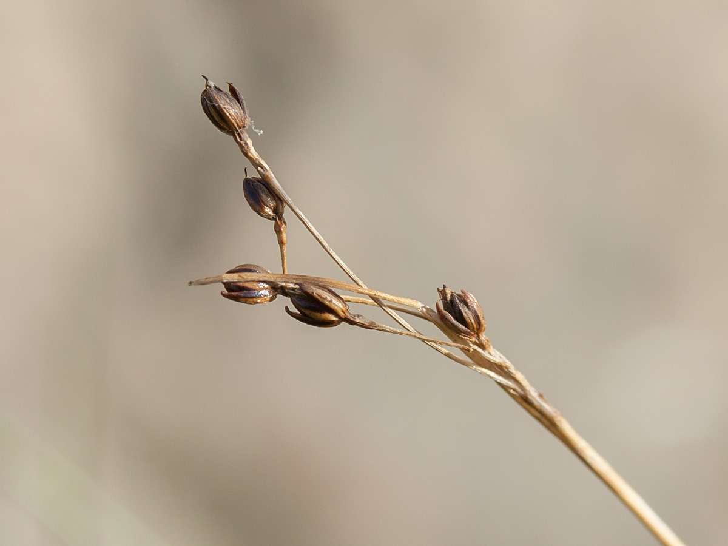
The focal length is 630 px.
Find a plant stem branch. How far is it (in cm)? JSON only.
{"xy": [309, 226], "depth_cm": 3.9}
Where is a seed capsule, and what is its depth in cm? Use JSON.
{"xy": [317, 306], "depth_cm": 3.9}
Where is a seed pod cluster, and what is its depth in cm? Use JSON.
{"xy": [461, 313], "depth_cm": 3.9}
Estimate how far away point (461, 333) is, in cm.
3.9
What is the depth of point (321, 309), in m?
0.039
